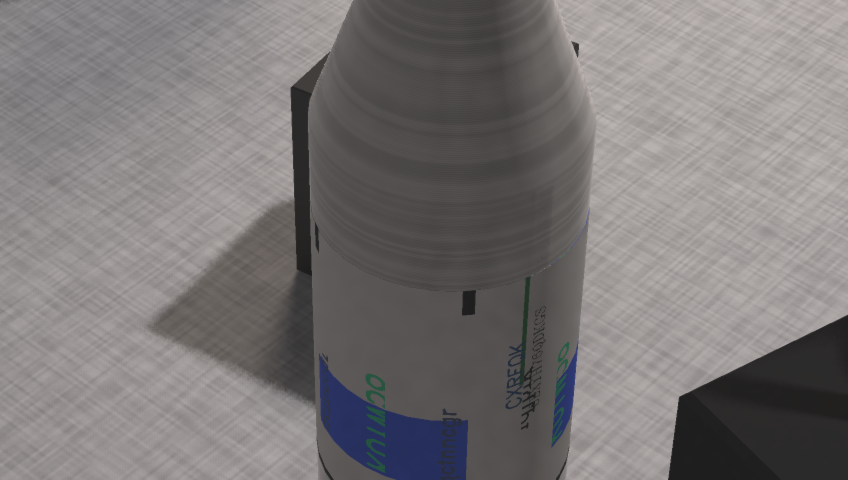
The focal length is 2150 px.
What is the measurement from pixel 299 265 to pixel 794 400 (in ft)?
0.55

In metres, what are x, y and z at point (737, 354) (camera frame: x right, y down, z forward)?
(0.086, 0.031, 0.592)

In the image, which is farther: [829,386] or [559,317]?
[829,386]

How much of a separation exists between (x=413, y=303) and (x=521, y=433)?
49 mm

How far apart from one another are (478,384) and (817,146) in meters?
0.24

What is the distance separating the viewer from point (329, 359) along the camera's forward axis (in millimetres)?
474

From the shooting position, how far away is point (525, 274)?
1.453ft

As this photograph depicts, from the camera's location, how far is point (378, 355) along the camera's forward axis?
0.46 m

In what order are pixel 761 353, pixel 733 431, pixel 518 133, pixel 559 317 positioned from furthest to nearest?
pixel 761 353 → pixel 733 431 → pixel 559 317 → pixel 518 133

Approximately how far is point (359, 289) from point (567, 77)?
63mm

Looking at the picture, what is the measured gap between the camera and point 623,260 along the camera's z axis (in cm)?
62.0

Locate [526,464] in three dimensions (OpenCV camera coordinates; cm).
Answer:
(2.3, 5.0, 48.4)

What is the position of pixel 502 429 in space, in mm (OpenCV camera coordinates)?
(17, 41, 471)

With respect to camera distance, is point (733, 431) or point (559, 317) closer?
point (559, 317)

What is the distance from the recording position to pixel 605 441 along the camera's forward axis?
0.57 metres

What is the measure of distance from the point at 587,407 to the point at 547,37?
0.18 metres

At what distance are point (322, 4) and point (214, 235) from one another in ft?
0.39

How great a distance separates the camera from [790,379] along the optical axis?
0.51 m

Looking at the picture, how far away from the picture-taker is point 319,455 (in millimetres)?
506

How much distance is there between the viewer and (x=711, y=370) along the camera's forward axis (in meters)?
0.59

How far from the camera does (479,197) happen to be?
42.5 centimetres

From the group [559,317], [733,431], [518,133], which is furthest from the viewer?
[733,431]
